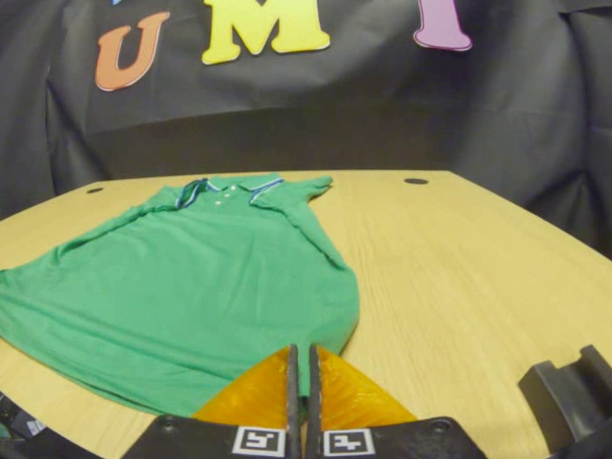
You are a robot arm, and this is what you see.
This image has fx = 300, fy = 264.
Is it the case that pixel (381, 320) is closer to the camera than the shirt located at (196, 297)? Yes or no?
Yes.
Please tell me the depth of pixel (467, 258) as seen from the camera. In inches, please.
About 11.6 inches.
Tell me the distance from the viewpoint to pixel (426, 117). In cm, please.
About 64.6 centimetres.
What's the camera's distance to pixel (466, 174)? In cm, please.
About 68.6 centimetres.
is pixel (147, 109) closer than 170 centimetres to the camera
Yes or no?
Yes.
